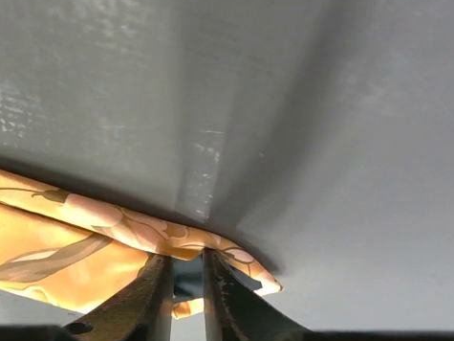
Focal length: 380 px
**How far laterally do the gripper fingers have to travel to be aligned with the fabric @ [24, 237]? Answer in cm.**
left 5.9 centimeters

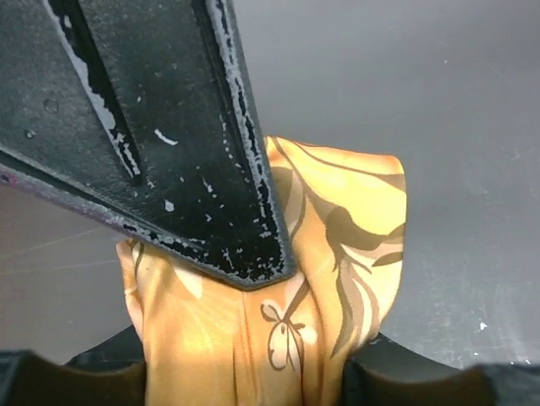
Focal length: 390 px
**How far laterally do the gripper fingers have to travel to be aligned with the fabric @ [244, 384]? Answer in cm.**
left 0.2 centimeters

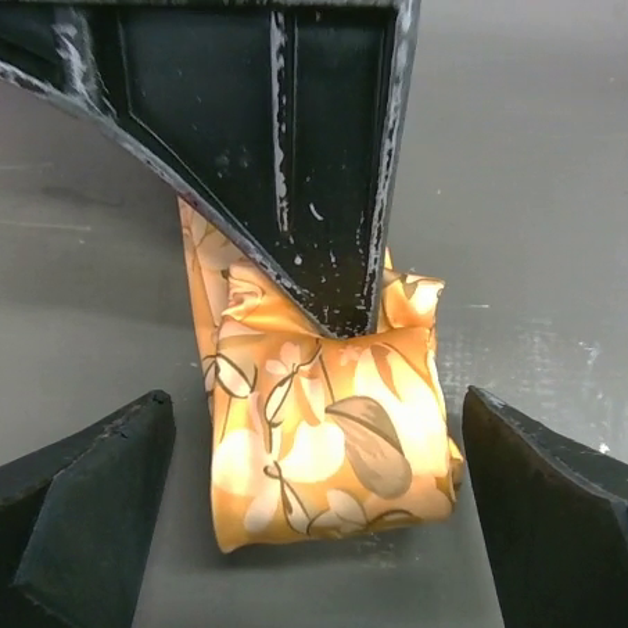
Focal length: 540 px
**How far laterally do the gripper fingers have to travel to be aligned with the fabric @ [334, 447]? Answer in cm.**
right 0.4 centimeters

